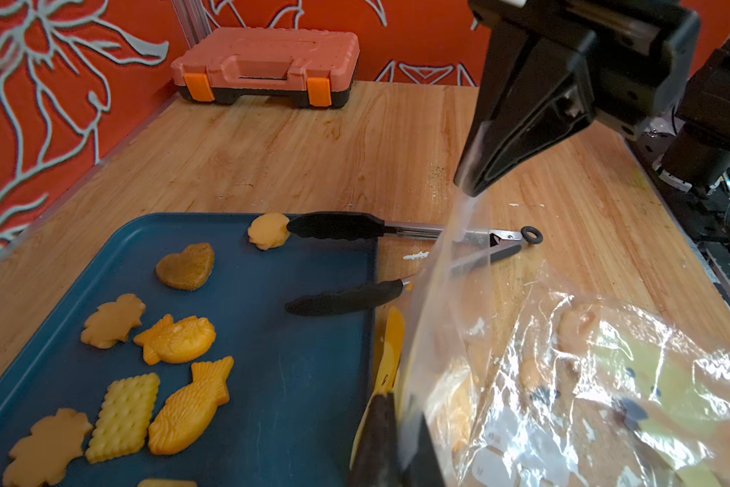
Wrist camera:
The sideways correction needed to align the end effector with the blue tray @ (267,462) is 0.087 m to the left.
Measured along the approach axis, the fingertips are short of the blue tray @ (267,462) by 0.066 m.
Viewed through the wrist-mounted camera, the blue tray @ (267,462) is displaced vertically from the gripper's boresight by 0.142 m down.
